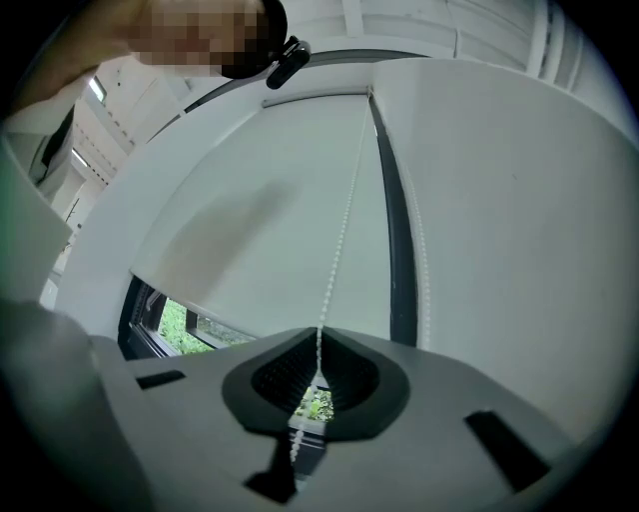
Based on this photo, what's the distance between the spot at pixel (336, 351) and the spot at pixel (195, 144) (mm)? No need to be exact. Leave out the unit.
853
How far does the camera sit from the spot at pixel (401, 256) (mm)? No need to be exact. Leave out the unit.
209
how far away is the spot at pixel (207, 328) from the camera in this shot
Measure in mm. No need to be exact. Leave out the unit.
497
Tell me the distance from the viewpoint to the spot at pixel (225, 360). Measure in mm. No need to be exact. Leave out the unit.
55
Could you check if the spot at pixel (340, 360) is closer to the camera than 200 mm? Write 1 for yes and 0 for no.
1
